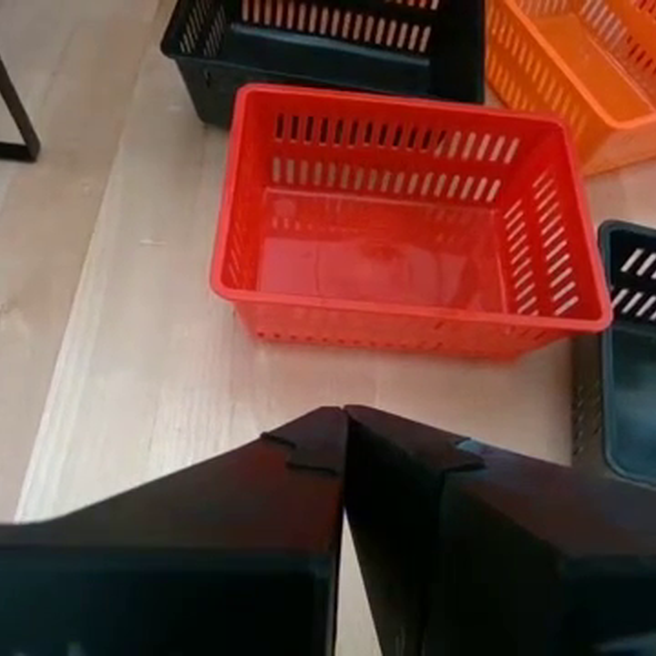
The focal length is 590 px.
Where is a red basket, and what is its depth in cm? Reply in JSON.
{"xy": [410, 217], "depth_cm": 31.6}
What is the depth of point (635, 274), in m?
0.265
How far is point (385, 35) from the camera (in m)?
0.368
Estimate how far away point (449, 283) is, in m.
0.298
